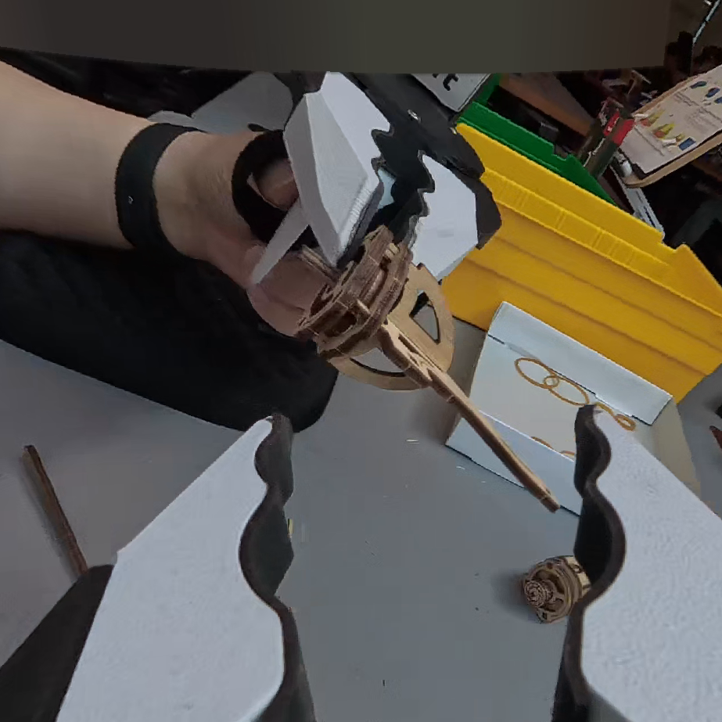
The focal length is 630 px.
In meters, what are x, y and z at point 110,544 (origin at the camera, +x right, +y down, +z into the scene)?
(-0.094, 0.072, 0.247)

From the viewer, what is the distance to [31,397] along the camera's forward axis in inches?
11.72

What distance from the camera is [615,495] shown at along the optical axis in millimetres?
96

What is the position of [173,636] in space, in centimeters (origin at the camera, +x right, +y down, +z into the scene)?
(-2.3, 3.5, 7.8)

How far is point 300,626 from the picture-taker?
24.4 cm

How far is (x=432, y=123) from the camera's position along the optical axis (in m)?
0.26

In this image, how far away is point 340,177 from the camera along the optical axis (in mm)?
170

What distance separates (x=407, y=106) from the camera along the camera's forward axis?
0.25 meters

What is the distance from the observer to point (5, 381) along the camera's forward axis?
0.30m

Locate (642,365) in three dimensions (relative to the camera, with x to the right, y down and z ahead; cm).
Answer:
(25.0, 0.5, 53.5)

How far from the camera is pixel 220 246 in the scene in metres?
0.31

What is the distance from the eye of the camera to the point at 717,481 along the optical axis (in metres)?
0.49
